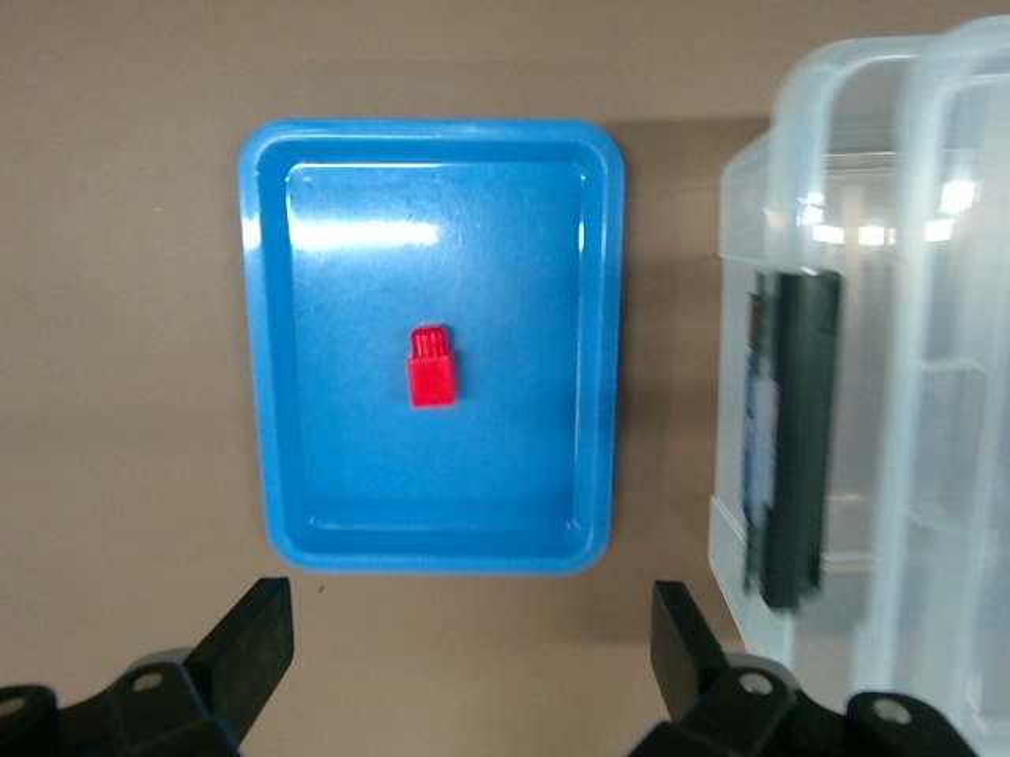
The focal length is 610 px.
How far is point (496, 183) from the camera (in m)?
0.440
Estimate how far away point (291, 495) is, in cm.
47.6
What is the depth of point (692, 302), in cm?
46.0
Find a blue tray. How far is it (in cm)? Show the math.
Position in the image: (387, 227)
Edge pixels: (431, 122), (431, 571)
Apparent size = 571 − 122 = 449 px
Real size ≈ 33.1 cm
Depth = focal length × real size / apparent size = 610 × 33.1 / 449 = 45.0 cm
